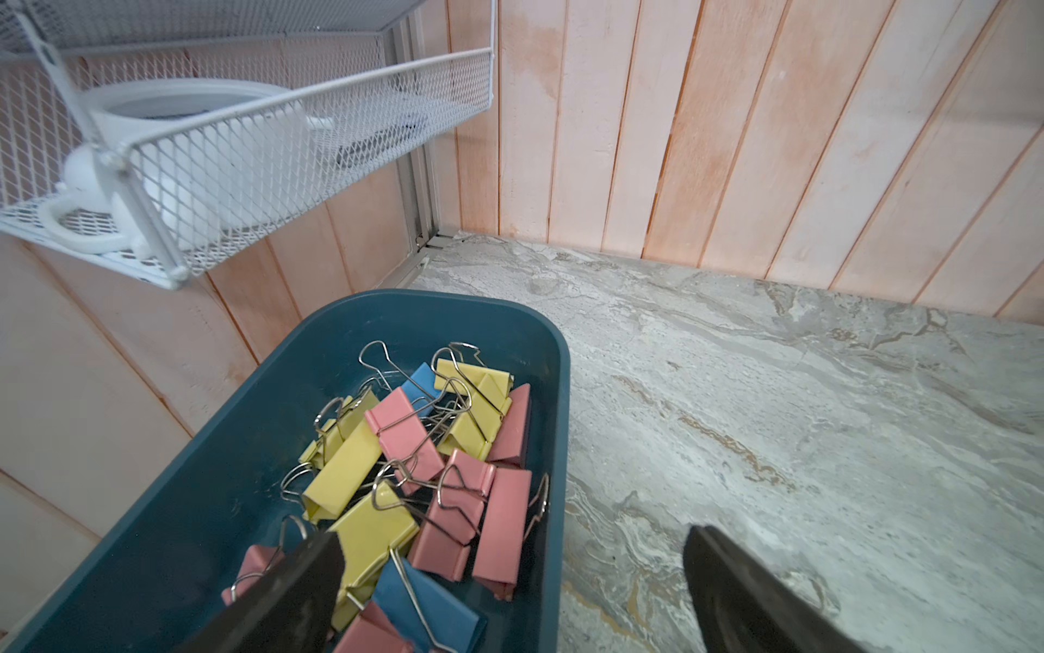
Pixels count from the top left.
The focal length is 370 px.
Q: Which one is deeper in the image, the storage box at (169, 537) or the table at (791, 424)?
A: table
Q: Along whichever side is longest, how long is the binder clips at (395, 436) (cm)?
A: 5.0
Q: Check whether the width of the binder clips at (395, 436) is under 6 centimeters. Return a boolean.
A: true
